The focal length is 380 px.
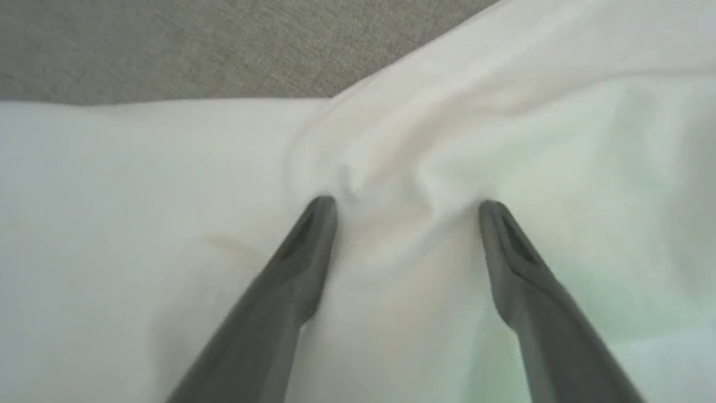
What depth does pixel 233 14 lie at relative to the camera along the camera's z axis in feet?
0.372

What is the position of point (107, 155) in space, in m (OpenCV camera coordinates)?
(-0.069, -0.013, 0.110)

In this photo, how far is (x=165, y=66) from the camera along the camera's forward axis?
0.114 meters

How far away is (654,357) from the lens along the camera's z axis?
95 millimetres

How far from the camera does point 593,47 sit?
10.0cm

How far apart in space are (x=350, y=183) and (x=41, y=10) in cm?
10.7

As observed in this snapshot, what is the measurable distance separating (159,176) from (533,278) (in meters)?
0.098

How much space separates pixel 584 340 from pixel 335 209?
0.062 metres

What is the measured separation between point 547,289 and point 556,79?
61 millimetres

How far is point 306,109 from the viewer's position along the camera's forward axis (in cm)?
10.7

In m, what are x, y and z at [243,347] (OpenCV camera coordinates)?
(-0.020, 0.025, 0.070)

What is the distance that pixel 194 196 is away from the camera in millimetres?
108

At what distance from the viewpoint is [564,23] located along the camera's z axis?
10.1 cm

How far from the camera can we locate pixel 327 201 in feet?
0.330

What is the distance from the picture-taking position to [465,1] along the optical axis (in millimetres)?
112

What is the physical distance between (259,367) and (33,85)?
0.110m

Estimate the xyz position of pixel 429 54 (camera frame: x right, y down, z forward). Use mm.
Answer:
(20, -42, 105)

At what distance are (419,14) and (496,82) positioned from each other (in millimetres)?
33
